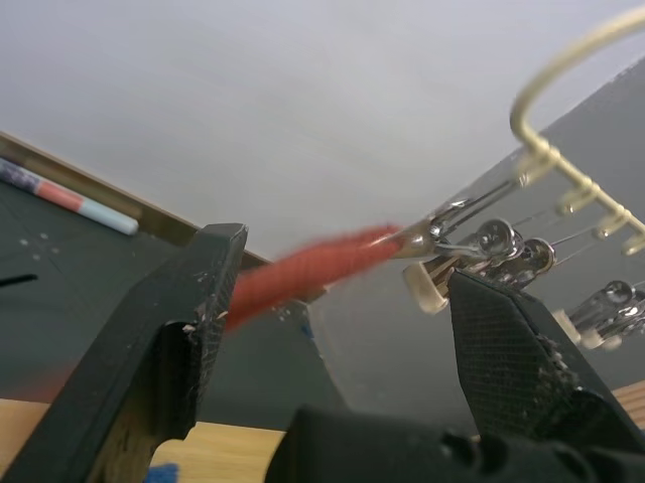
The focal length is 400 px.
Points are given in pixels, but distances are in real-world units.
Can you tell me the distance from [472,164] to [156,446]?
112.3 cm

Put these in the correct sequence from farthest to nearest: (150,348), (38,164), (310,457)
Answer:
(38,164) > (150,348) > (310,457)

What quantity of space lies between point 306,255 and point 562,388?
68mm

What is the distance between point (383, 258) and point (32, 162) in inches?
39.03

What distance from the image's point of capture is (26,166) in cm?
85.3

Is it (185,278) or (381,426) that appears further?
(185,278)

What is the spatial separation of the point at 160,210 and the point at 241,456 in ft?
2.723

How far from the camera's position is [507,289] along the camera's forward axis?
0.083 m

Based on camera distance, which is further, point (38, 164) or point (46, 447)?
point (38, 164)

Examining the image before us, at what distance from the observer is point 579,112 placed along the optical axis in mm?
841

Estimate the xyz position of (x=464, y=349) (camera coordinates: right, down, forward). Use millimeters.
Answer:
(33, 25, 90)

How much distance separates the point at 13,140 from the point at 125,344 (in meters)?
0.994

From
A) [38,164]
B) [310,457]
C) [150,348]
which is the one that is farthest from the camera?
[38,164]

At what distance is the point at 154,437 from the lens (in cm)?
6.4

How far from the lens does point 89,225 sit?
36.85 inches

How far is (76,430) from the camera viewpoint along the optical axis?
0.159 feet

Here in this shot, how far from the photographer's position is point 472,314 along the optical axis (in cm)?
9.0

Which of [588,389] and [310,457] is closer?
[310,457]

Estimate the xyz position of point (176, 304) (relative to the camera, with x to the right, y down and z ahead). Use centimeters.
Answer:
(-2.4, 1.0, 6.3)

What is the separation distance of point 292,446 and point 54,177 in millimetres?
1055

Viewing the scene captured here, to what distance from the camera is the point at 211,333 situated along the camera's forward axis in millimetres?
65

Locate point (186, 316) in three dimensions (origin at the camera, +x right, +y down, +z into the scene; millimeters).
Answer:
(-21, 12, 61)

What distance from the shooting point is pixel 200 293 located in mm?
66
